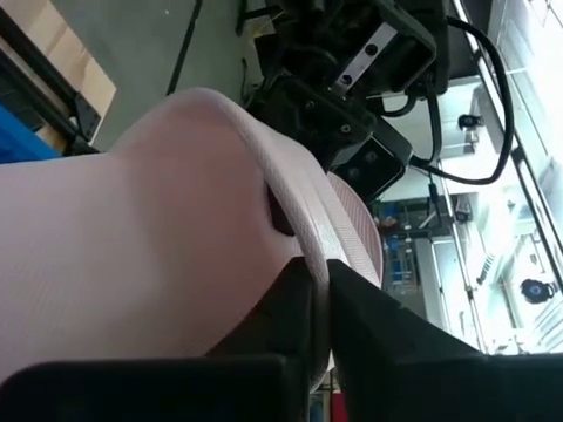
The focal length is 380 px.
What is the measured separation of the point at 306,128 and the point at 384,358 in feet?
0.57

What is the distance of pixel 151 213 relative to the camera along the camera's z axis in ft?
0.49

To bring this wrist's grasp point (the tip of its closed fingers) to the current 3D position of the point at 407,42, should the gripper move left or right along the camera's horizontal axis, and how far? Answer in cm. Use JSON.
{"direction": "right", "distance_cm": 5.5}

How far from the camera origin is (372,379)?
2.64 inches

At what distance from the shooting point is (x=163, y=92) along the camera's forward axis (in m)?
2.52

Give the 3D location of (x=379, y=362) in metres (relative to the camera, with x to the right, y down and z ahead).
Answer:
(0.016, 0.025, 0.063)

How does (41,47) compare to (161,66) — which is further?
(161,66)

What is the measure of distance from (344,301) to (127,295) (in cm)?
8.8

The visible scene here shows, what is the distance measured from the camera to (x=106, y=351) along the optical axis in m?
0.13

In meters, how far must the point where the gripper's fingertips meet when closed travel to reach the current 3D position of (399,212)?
5.05

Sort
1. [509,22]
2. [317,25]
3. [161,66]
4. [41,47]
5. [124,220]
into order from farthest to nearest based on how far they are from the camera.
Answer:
[509,22]
[161,66]
[41,47]
[317,25]
[124,220]

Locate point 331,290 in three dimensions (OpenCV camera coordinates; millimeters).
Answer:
(12, 18, 89)

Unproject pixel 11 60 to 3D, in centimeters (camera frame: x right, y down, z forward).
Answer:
(-37.1, -20.7, 52.4)

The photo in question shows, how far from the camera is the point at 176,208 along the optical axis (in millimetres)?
148

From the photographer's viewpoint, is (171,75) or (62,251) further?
(171,75)

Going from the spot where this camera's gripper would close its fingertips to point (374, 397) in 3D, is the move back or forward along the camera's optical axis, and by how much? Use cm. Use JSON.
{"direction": "back", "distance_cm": 4.3}

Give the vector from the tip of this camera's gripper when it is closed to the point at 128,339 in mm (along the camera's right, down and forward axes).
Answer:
(-65, 26, 22)

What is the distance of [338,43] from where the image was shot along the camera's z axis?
0.21 meters

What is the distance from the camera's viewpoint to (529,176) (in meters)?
2.90

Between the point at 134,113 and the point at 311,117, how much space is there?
7.215 feet

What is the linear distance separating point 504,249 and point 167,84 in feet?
13.71

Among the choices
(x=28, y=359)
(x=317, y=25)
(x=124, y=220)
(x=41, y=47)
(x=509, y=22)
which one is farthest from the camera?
(x=509, y=22)

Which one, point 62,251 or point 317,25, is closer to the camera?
point 62,251

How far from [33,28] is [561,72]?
12.968 feet

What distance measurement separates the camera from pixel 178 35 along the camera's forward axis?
2.82m

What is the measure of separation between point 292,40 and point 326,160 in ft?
0.23

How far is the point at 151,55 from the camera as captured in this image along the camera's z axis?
7.989 ft
